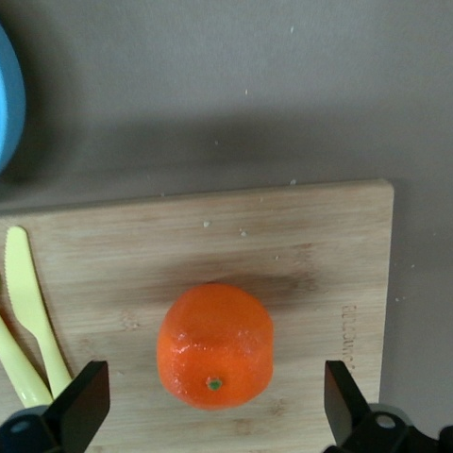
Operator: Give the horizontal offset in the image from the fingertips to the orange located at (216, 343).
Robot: 0.3 cm to the left
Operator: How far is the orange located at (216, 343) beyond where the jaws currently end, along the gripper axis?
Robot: 3.1 cm
